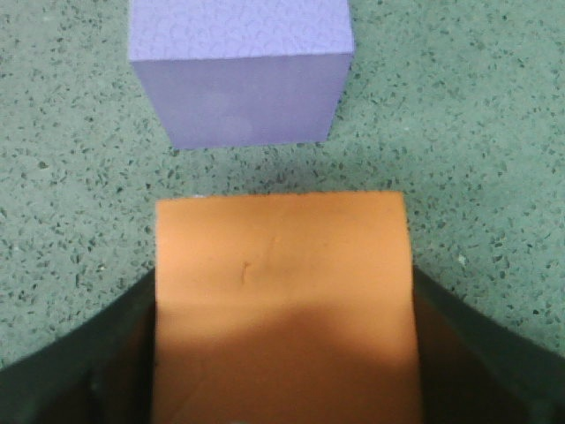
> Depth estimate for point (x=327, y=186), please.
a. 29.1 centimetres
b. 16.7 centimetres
b.
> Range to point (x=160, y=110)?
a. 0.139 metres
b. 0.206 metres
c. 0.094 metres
a.
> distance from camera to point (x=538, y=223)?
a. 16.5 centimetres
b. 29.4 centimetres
a.
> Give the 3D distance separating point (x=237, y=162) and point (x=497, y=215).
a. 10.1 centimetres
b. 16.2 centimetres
a.
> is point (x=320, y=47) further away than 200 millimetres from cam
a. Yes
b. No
b.
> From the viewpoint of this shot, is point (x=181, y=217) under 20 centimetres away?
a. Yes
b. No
a.
